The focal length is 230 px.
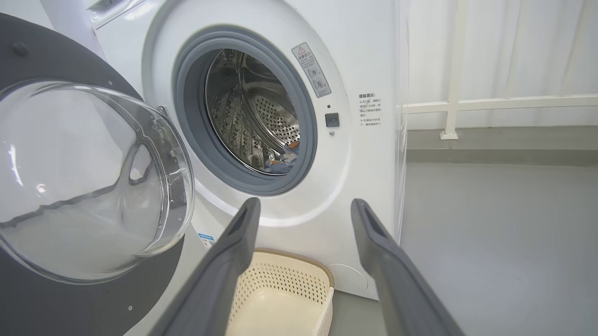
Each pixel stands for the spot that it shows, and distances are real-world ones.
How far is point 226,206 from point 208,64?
1.124 ft

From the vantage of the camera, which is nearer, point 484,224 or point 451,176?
point 484,224

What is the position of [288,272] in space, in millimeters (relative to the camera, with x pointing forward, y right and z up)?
(609, -24, -228)

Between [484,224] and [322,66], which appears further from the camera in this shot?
[484,224]

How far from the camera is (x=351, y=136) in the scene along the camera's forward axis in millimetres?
374

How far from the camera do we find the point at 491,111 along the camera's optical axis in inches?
43.22

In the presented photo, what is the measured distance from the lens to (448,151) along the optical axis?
3.439ft

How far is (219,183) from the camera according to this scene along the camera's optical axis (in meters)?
0.592

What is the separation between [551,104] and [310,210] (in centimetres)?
119.1

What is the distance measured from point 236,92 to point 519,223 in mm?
1029

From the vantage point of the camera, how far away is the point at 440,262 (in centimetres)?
63.6

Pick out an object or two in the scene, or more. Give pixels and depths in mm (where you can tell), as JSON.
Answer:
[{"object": "white railing", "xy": [467, 102], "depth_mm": 1043}, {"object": "basket", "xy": [280, 298], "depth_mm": 645}, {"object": "machine", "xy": [354, 70], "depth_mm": 310}, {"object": "clothes", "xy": [282, 157], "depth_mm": 725}, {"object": "open door", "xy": [47, 261]}]

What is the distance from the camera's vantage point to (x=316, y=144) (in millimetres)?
420

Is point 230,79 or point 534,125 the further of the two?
point 534,125

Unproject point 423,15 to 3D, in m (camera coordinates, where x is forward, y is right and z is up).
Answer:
(0.967, 0.552, 0.750)

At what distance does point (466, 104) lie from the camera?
1.047 meters

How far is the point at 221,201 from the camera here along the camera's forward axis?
620 mm

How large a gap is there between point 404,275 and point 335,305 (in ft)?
1.945
